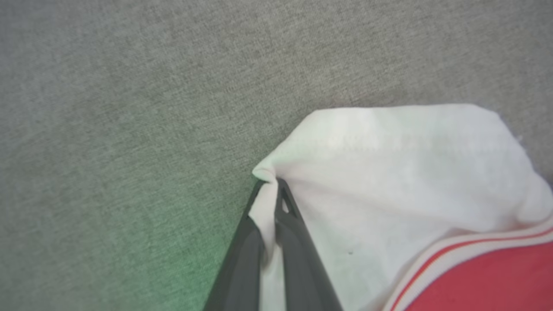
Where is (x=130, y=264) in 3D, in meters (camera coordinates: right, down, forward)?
(-0.073, 0.058, 0.105)

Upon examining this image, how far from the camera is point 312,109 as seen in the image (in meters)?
0.099

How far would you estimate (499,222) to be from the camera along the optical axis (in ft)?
0.329

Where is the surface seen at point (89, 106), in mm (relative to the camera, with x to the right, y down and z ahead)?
(-86, -20, 96)

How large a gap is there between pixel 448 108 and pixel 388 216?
5.9cm

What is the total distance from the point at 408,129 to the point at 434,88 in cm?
2.5

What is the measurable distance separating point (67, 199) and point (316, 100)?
130 millimetres

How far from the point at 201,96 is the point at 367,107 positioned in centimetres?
7.7

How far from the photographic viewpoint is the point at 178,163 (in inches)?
3.93

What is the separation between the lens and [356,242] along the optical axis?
0.325 ft

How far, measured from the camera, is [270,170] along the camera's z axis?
0.094m

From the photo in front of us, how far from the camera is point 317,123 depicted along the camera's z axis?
96mm

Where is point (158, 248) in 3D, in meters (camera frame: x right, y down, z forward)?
(-0.058, 0.049, 0.105)

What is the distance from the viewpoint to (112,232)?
103 mm

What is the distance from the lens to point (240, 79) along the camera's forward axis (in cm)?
9.7

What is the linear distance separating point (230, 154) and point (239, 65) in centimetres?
4.1

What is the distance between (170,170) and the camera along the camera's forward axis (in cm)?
10.0

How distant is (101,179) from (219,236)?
6.2 centimetres
